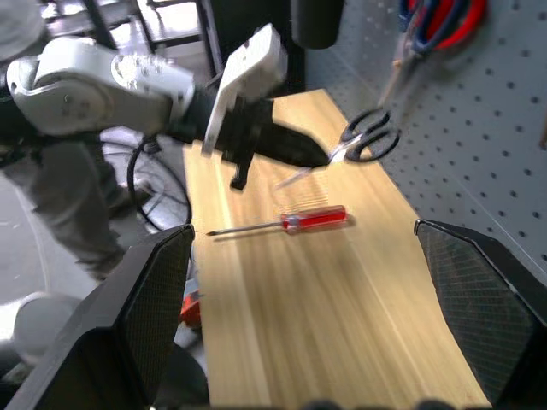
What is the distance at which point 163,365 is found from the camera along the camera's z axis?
77 mm

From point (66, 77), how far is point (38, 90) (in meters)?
0.02

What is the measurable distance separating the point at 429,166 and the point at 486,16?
0.16 m

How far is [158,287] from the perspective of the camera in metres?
0.08

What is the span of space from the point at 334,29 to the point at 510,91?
240 mm

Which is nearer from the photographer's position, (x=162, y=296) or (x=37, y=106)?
(x=162, y=296)

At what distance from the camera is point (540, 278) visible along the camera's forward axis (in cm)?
26.9

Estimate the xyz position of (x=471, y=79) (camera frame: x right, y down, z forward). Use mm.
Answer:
(174, -108, 285)

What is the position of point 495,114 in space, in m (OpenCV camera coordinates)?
(0.185, -0.074, 0.271)

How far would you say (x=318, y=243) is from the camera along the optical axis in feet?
1.35

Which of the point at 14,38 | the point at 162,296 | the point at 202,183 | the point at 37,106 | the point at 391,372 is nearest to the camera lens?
the point at 162,296

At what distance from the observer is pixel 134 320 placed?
65 millimetres

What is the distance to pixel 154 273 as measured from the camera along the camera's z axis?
0.07m

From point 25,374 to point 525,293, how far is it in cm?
41.0

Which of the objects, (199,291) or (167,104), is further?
(199,291)

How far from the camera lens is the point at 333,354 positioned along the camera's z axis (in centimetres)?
32.2

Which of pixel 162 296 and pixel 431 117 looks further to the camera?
pixel 431 117

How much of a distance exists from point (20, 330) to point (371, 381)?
33.5 cm

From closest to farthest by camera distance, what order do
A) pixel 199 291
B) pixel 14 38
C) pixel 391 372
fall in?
pixel 391 372, pixel 199 291, pixel 14 38

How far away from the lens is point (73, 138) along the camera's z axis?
290 millimetres

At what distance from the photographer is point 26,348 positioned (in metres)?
0.32

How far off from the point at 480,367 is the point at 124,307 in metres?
0.08

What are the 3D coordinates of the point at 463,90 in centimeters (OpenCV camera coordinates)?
(17.4, -10.2, 29.6)
